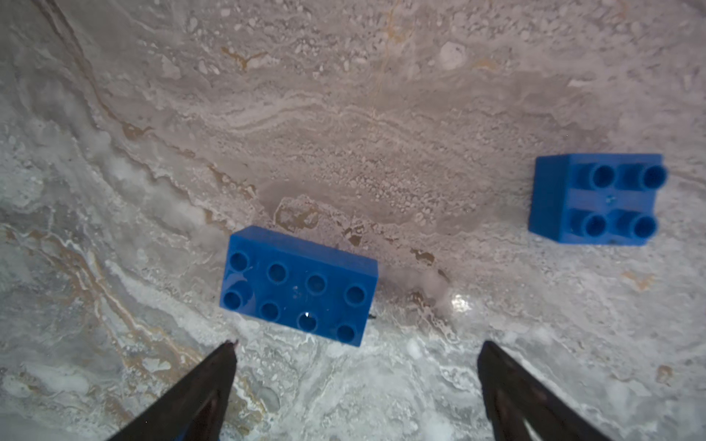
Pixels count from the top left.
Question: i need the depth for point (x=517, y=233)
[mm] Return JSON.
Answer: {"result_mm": 114}

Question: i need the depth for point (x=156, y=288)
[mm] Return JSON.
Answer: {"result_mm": 130}

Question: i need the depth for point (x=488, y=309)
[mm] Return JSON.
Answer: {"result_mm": 120}

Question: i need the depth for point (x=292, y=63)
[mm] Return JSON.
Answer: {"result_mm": 109}

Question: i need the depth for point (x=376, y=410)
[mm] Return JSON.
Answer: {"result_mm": 132}

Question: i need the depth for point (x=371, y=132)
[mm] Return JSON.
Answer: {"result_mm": 111}

